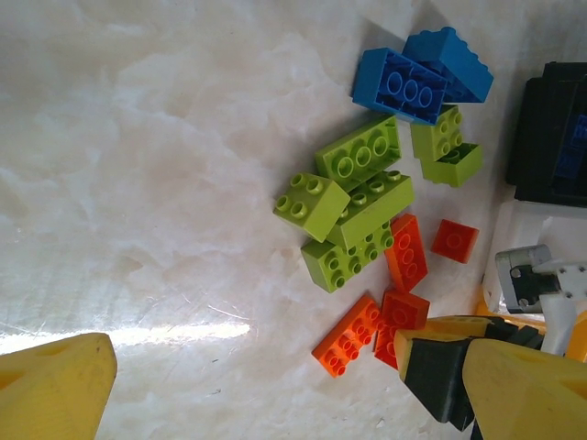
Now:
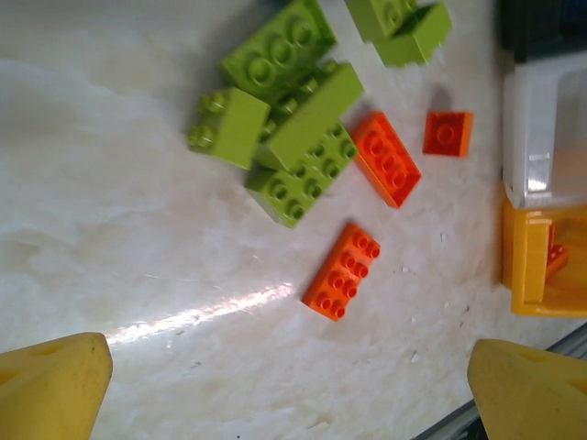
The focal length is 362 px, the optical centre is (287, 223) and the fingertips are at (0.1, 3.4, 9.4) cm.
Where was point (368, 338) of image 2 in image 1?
[350, 398]
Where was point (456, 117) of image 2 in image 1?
[466, 230]
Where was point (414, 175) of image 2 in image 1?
[423, 270]
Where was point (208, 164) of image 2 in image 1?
[282, 226]
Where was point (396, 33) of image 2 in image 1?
[441, 159]
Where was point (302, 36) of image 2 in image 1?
[379, 147]
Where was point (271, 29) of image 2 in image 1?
[360, 137]
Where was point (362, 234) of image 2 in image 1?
[374, 307]
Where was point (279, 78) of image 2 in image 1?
[353, 173]
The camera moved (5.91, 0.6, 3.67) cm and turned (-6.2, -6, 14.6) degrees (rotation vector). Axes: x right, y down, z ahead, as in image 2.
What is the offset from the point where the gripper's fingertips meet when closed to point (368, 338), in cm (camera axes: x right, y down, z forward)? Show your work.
Same point in image 1: (350, 398)
Lens distortion: small
Without the rotation = (350, 398) rotated by (6.2, 6, -14.6) degrees = (423, 331)
Parallax in x = 423 − 368 = 55 px
Pixels from centre = 423 − 287 = 136 px
Depth = (focal length × move right − pixels from centre × move ahead) / parallax = (362 × 5.91 − 136 × 3.67) / 55 = (2139.42 − 499.12) / 55 = 1640.3 / 55 = 29.8 cm
Right of the camera = (x − centre x) × depth / focal length = (368 − 287) × 29.8 / 362 = 6.7 cm
Down from the camera = (y − centre y) × depth / focal length = (338 − 223) × 29.8 / 362 = 9.5 cm
Offset = (right, down, depth) − fingertips = (6.7, 9.5, 29.8) − (0.1, 3.4, 9.4) = (6.6, 6.1, 20.4) cm
Is that point where the fingertips would close? no
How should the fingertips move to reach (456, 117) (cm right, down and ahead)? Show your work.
Same point in image 1: (466, 230)
Lens distortion: small
Without the rotation = (466, 230) rotated by (6.2, 6, -14.6) degrees = (508, 137)
Parallax in x = 508 − 456 = 52 px
Pixels from centre = 508 − 287 = 221 px
Depth = (focal length × move right − pixels from centre × move ahead) / parallax = (362 × 5.91 − 221 × 3.67) / 52 = (2139.42 − 811.07) / 52 = 1328.35 / 52 = 25.5 cm
Right of the camera = (x − centre x) × depth / focal length = (456 − 287) × 25.5 / 362 = 11.9 cm
Down from the camera = (y − centre y) × depth / focal length = (117 − 223) × 25.5 / 362 = -7.5 cm
Offset = (right, down, depth) − fingertips = (11.9, -7.5, 25.5) − (0.1, 3.4, 9.4) = (11.8, -10.9, 16.1) cm
Is that point where the fingertips would close? no
